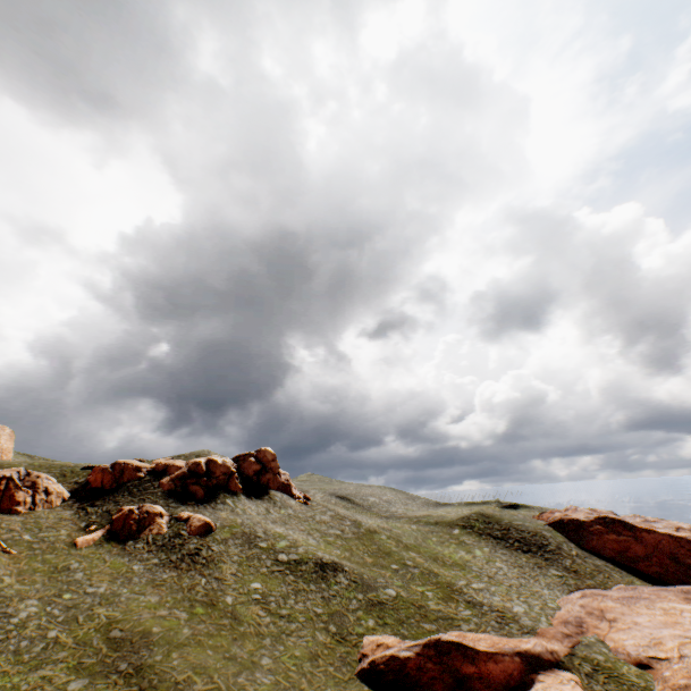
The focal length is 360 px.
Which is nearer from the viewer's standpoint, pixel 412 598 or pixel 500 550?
pixel 412 598

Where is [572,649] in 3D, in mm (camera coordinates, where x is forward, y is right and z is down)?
(33757, 20851, 28168)

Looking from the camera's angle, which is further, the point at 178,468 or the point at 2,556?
the point at 178,468

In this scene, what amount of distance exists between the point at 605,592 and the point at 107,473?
68.8 m

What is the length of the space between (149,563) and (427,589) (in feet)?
101

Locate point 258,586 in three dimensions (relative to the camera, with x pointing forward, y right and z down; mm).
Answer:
(36986, -8982, 24777)

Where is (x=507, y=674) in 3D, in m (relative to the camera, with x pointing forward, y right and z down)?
(28.87, 12.77, 26.12)

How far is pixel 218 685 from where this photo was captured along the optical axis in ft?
78.9

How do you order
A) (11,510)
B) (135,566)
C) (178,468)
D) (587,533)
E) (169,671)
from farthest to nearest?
(587,533) → (178,468) → (11,510) → (135,566) → (169,671)

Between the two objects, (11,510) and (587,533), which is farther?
(587,533)

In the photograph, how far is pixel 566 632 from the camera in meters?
35.9

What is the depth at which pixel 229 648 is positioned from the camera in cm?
2825

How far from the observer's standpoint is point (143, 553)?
39378 millimetres

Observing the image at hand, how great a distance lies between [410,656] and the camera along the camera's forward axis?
29.4m

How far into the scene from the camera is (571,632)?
36.2m

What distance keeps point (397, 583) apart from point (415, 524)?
26681 mm

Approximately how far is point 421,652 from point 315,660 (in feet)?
28.2

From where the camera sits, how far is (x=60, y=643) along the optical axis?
2604 centimetres

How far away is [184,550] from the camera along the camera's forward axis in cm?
4001

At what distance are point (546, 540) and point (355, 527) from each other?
3025cm

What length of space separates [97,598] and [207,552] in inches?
432

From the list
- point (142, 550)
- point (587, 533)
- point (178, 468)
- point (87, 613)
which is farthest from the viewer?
point (587, 533)

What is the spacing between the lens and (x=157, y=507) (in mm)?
45478
